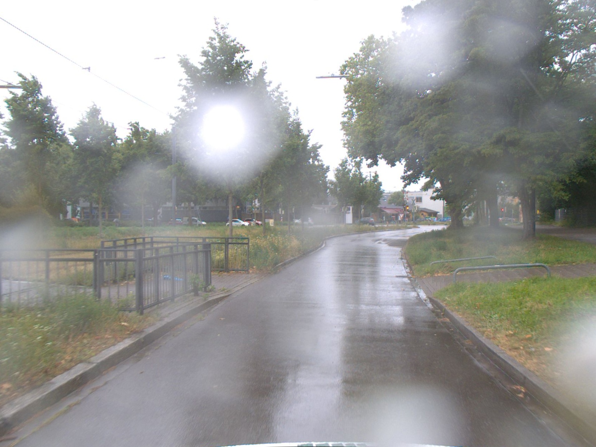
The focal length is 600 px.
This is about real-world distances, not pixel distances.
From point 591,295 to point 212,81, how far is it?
1469 cm

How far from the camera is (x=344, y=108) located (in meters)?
46.0

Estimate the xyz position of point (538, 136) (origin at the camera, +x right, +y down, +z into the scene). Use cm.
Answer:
(891, -309, 2203)

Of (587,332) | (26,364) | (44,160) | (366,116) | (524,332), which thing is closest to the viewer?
(26,364)

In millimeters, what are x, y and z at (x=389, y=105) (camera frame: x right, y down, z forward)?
(5980, -7343, 39189)

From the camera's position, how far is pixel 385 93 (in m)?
39.0

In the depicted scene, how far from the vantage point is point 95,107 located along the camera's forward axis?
108 ft

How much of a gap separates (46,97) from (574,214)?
38.7 metres

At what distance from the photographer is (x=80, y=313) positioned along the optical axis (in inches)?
283

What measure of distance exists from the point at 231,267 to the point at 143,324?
898 cm

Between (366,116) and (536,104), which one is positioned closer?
(536,104)

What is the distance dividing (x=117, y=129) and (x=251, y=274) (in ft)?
63.3

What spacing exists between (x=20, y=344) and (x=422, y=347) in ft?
14.8

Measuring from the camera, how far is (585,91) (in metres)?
23.2

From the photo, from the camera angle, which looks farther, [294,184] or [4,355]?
[294,184]

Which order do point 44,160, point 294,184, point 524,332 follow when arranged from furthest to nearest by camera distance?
point 294,184 → point 44,160 → point 524,332

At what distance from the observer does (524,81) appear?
2290 centimetres

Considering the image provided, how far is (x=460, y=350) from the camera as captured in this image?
725 centimetres

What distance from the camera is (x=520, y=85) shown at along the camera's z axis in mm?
26413

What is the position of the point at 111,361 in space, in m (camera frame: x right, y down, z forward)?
(-1.99, 1.41, 6.47)

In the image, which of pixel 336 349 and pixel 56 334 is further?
pixel 336 349

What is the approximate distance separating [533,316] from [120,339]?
539cm

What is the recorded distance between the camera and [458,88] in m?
22.4
